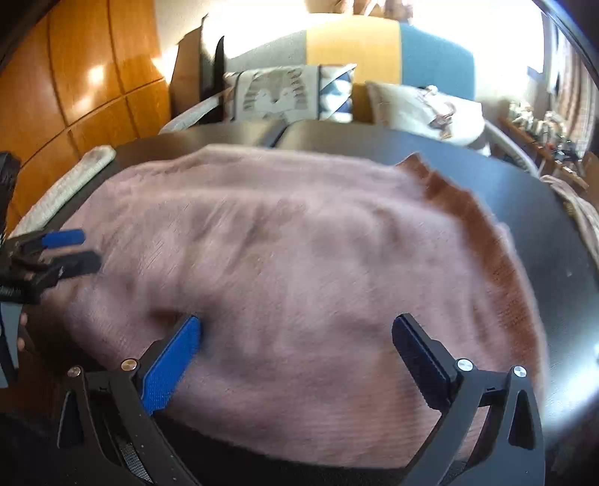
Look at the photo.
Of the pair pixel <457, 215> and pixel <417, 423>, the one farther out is pixel <457, 215>.
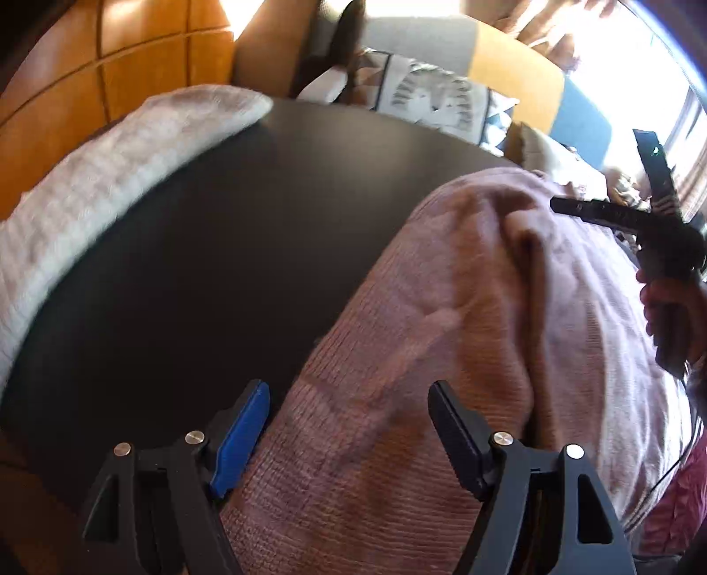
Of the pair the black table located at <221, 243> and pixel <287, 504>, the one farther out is the black table located at <221, 243>.
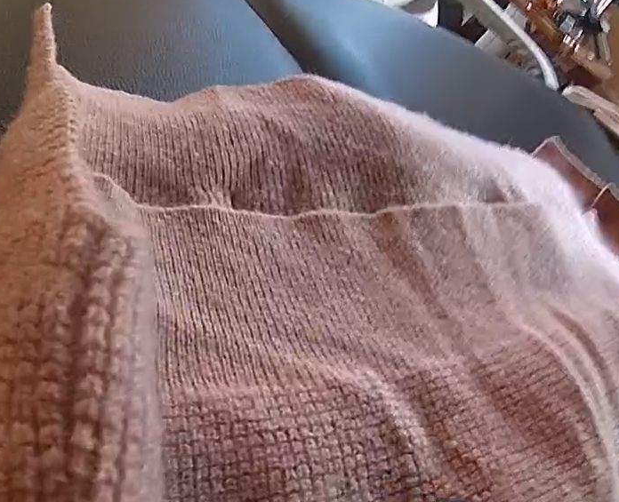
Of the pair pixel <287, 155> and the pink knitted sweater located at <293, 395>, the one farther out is pixel <287, 155>.
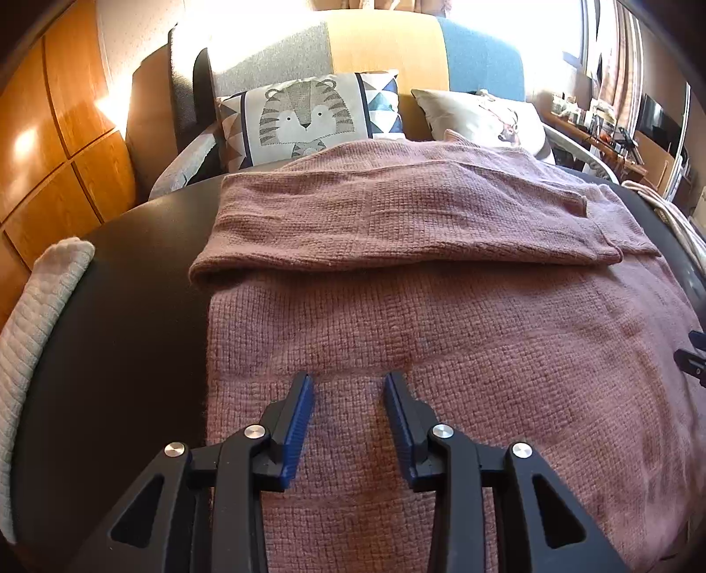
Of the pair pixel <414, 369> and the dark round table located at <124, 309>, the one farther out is the dark round table located at <124, 309>.
